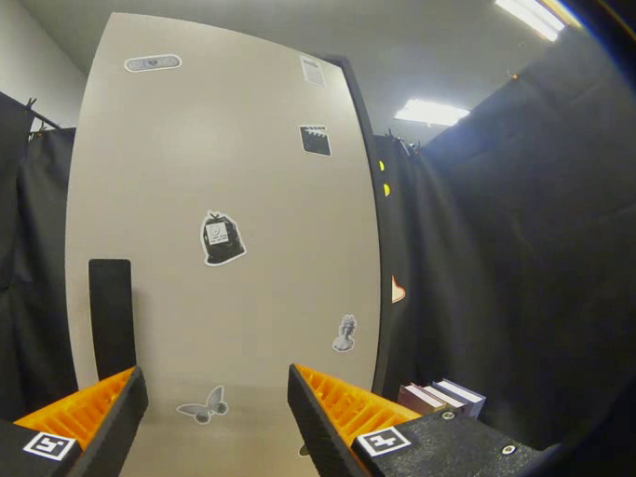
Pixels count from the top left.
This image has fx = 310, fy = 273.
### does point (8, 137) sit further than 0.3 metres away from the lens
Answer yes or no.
Yes.

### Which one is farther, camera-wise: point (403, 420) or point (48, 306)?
point (48, 306)

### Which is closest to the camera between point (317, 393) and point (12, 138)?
point (317, 393)

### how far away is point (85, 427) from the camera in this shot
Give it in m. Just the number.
0.062

